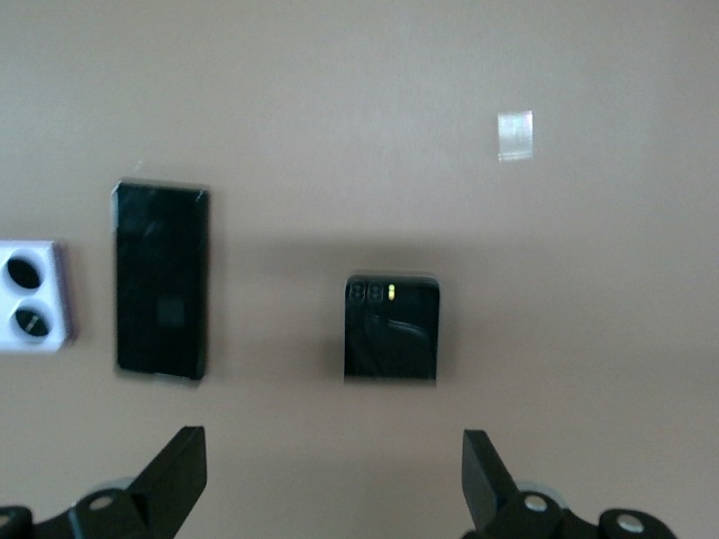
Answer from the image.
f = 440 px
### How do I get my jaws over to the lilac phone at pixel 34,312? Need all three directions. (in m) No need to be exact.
left: 0.25 metres; up: 0.02 metres; forward: 0.18 metres

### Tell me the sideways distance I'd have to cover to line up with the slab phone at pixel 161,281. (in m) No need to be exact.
left: 0.14 metres

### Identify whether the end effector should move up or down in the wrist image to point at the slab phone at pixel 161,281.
up

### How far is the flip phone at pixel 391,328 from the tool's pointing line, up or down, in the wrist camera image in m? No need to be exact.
up: 0.01 metres

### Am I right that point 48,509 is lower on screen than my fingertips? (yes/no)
yes

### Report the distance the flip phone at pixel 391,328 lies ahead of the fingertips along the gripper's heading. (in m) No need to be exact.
0.16 metres

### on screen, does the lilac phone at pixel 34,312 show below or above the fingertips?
above

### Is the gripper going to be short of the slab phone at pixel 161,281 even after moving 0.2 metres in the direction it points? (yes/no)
no

